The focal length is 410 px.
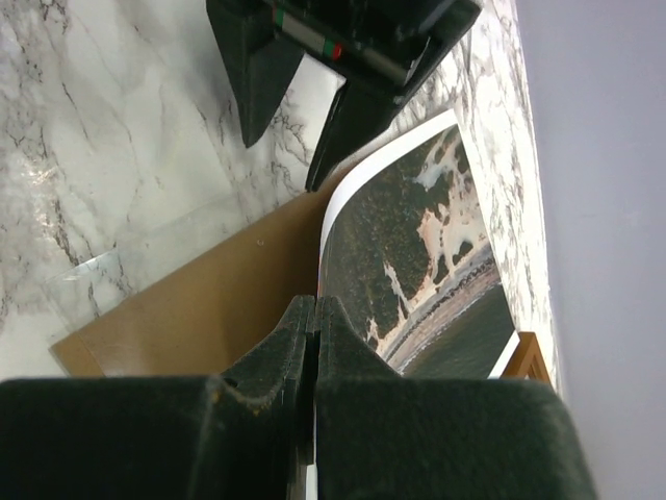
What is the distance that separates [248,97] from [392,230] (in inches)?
7.13

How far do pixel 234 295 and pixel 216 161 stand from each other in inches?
3.13

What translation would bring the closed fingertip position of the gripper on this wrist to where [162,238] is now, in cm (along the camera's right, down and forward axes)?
(-8.6, -2.7, 6.7)

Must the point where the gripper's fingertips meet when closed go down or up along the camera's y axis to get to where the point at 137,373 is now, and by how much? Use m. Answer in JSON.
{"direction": "down", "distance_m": 0.040}

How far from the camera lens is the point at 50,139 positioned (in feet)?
0.60

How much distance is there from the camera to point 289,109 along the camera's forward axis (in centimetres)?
28.6

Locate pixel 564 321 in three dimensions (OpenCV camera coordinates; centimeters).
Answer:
(36.8, 11.1, 65.1)

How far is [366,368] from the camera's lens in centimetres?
8.2

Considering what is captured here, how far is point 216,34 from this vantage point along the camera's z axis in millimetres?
181

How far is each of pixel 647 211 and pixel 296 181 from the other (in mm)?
539

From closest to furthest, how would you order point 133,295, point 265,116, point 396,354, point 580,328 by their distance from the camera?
point 133,295 < point 265,116 < point 396,354 < point 580,328

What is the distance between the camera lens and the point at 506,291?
0.52 metres

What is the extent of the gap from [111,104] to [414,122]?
27.7cm

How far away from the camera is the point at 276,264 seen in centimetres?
26.5

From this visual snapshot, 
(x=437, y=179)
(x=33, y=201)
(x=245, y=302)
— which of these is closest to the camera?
(x=33, y=201)

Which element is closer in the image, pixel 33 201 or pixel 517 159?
pixel 33 201

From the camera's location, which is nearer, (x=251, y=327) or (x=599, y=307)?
(x=251, y=327)

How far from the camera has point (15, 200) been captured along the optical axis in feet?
0.57

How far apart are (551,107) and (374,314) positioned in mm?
520

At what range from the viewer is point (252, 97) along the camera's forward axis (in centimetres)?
20.1

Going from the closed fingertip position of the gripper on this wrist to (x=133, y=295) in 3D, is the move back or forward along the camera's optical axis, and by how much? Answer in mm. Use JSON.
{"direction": "forward", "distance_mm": 55}

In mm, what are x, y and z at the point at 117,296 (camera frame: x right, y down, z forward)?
(-107, 21, 198)

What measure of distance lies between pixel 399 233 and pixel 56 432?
1.090ft

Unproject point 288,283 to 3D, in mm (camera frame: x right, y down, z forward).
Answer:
(-31, 21, 270)

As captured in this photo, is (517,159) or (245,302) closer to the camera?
(245,302)

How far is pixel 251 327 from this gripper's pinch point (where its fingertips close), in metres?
0.11

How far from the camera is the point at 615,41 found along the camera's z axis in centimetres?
57.0
